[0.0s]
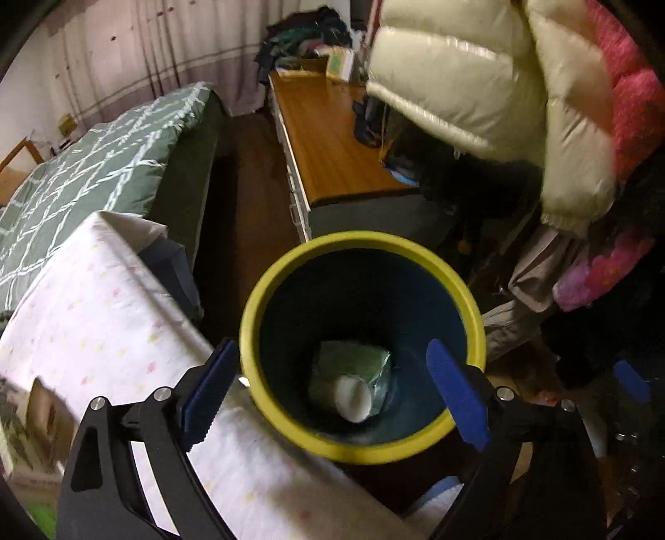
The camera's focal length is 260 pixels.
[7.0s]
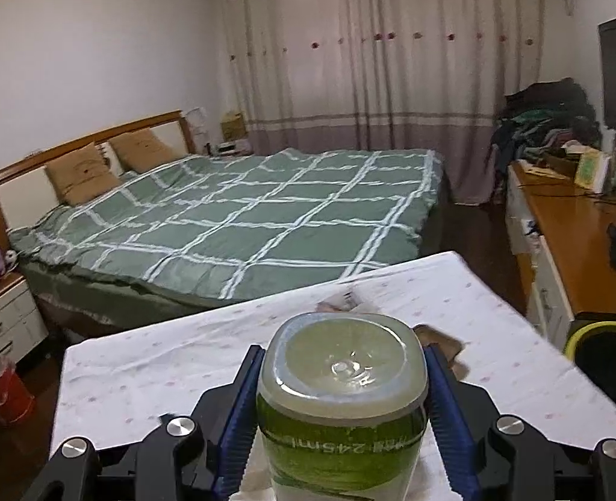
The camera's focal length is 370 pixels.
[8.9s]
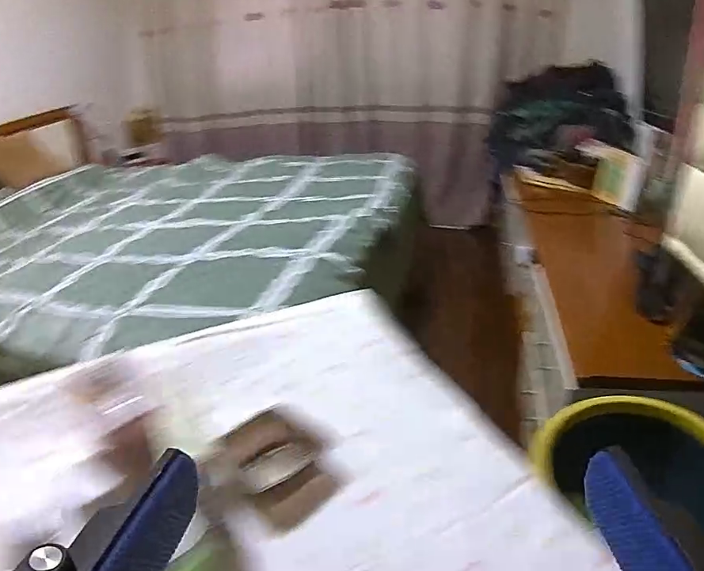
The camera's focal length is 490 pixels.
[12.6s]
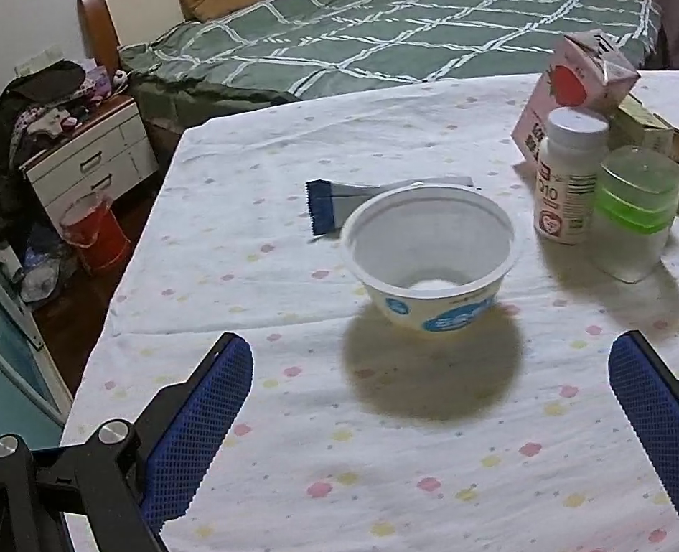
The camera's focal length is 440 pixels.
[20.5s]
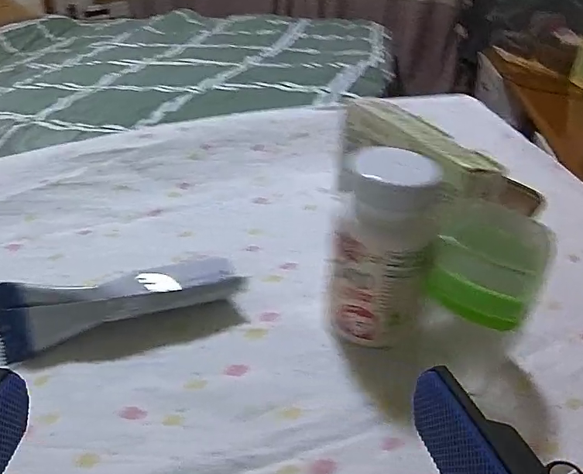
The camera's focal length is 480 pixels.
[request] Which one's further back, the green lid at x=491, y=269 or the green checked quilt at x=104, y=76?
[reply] the green checked quilt
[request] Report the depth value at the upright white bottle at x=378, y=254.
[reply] 0.195 meters
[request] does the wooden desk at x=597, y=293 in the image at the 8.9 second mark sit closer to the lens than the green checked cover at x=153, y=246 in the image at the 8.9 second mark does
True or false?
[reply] true
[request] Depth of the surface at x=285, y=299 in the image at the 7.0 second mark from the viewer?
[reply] 0.541 meters
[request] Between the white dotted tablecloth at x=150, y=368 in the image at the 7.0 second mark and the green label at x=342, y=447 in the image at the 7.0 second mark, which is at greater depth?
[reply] the white dotted tablecloth
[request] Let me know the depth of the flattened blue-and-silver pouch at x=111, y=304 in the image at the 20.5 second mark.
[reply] 0.203 meters
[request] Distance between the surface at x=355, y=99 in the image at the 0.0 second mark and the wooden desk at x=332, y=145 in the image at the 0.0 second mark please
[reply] 0.487 meters
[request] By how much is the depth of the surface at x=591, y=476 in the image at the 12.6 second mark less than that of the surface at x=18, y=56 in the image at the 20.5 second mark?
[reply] 1.555 meters
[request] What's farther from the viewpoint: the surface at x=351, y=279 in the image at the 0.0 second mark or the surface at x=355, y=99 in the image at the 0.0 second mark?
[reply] the surface at x=355, y=99 in the image at the 0.0 second mark
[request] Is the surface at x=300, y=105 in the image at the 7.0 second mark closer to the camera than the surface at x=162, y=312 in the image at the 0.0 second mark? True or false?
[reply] false
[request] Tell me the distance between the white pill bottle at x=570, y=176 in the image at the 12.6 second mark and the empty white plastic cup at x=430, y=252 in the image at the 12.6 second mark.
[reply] 0.101 meters
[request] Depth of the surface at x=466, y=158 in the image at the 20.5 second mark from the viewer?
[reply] 0.235 meters
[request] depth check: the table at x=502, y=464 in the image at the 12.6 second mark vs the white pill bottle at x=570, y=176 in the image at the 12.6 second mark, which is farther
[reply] the white pill bottle
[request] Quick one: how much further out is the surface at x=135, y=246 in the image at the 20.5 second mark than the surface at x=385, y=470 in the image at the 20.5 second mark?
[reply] 0.112 meters
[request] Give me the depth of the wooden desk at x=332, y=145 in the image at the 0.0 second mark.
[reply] 0.666 meters
